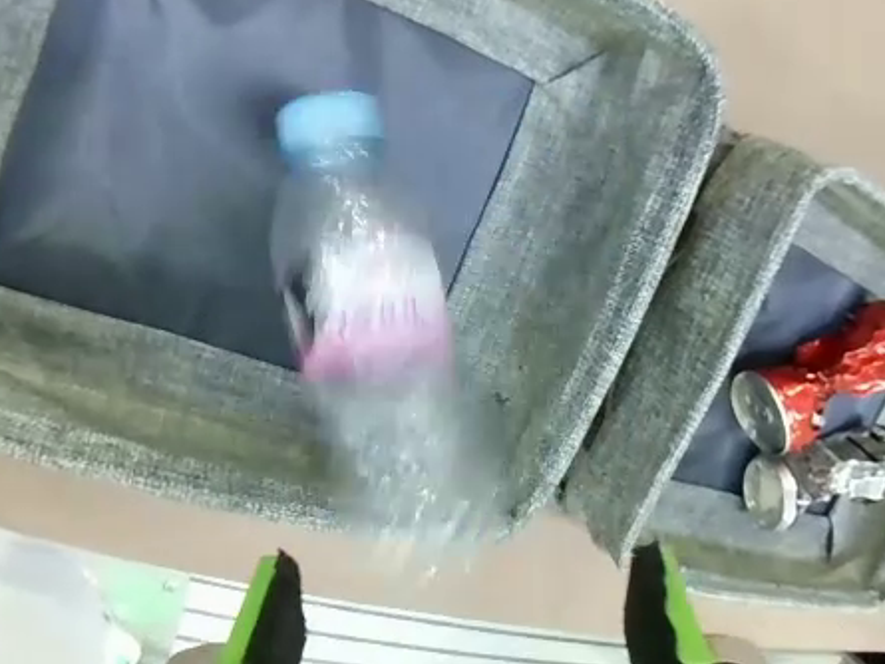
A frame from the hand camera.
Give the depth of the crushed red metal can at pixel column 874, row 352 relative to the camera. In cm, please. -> Somewhere near 36 centimeters.
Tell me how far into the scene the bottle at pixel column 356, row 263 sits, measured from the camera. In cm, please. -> Estimated at 25 centimeters.
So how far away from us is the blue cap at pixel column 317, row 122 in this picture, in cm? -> Estimated at 26 centimeters.
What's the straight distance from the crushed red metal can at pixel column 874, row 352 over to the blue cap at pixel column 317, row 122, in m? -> Somewhere around 0.33 meters.
